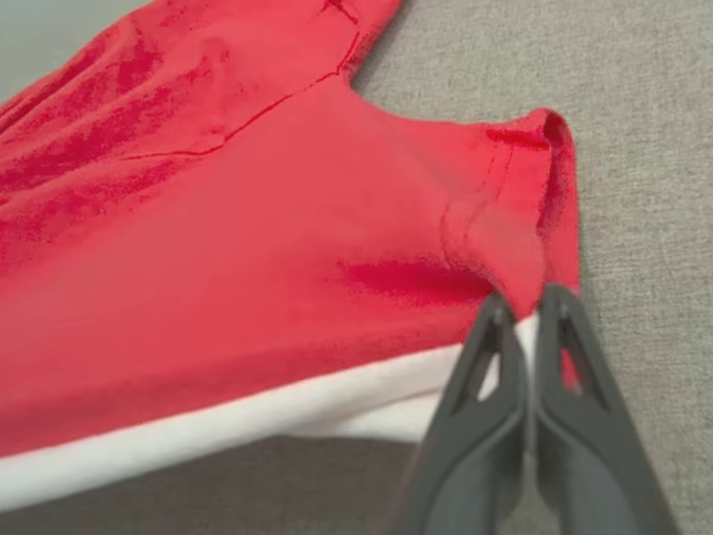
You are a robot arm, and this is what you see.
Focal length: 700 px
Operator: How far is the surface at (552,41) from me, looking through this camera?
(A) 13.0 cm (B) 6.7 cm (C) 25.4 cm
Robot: (C) 25.4 cm
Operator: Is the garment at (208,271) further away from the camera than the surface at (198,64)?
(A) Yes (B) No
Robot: (B) No
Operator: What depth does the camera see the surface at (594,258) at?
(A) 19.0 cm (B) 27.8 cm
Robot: (A) 19.0 cm
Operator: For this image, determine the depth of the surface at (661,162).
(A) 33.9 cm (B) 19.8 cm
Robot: (B) 19.8 cm
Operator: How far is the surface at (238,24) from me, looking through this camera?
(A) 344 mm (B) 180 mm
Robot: (A) 344 mm
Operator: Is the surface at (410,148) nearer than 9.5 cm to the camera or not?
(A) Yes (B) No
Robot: (B) No
